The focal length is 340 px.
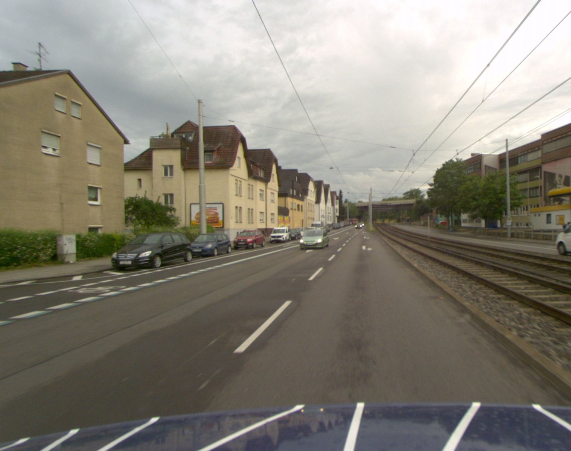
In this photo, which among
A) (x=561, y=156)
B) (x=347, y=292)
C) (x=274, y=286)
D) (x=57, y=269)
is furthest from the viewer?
(x=561, y=156)

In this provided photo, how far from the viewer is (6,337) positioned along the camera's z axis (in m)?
7.07

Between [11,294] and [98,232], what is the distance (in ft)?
49.3

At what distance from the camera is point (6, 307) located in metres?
9.96

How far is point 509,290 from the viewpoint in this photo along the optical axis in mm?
8056

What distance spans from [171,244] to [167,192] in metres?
24.6

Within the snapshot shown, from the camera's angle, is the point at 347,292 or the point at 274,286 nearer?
the point at 347,292

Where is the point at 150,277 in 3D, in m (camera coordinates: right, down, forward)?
(-4.77, 1.97, 14.27)

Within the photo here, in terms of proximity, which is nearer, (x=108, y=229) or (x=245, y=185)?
(x=108, y=229)

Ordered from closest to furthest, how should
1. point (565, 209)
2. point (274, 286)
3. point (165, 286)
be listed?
1. point (274, 286)
2. point (165, 286)
3. point (565, 209)

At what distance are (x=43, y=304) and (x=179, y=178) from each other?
1263 inches

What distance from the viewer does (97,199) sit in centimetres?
2663

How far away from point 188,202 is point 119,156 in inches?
530

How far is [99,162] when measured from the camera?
2674cm

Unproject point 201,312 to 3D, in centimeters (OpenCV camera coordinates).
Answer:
(-166, 184, 780)

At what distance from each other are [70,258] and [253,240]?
12890 mm

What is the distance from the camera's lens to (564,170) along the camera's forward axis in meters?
45.0

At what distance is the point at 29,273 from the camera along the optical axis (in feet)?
55.1

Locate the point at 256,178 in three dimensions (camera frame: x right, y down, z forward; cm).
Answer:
(-328, -626, 4809)

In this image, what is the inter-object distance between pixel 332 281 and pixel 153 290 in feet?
17.3

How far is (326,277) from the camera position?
11641mm

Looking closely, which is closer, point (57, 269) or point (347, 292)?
point (347, 292)

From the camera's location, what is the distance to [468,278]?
968 cm
